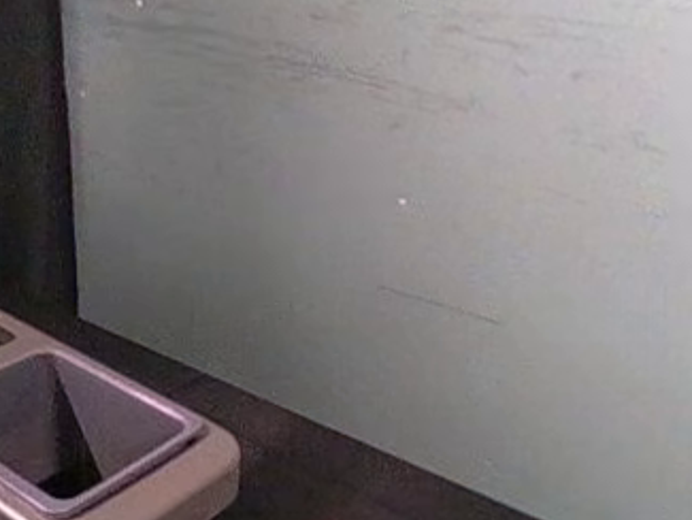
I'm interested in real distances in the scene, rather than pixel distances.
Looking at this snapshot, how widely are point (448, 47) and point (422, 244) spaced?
180 mm

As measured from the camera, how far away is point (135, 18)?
34.22 inches

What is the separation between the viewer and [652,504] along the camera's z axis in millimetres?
767

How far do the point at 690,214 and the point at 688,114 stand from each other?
7.7 centimetres

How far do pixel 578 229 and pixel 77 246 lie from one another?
2.016 feet

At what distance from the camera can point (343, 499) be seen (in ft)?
1.50

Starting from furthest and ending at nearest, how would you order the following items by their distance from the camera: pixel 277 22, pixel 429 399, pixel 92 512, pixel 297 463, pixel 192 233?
pixel 192 233 > pixel 429 399 > pixel 277 22 > pixel 297 463 > pixel 92 512

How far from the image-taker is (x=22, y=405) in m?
0.24

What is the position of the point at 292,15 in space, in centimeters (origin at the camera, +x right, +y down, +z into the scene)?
(-5.1, -22.7, 77.8)

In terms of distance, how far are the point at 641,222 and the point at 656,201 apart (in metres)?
0.02

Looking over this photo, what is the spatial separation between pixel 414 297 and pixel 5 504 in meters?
0.64

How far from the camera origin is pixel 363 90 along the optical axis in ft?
2.52

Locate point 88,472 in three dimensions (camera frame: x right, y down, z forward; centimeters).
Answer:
(-7.9, 6.5, 25.1)

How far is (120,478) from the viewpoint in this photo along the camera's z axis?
0.20m

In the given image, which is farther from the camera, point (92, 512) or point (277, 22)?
point (277, 22)

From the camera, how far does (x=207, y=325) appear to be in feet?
3.16

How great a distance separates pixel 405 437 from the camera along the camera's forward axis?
87.6cm

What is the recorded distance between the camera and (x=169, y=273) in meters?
0.96

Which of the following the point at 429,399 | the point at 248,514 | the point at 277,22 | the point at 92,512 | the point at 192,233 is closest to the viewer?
the point at 92,512

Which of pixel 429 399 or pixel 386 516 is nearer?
pixel 386 516

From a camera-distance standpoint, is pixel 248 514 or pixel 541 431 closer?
pixel 248 514

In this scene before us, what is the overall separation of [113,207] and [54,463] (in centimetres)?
75.6

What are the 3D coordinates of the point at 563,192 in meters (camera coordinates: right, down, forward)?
(0.177, -0.055, 0.713)
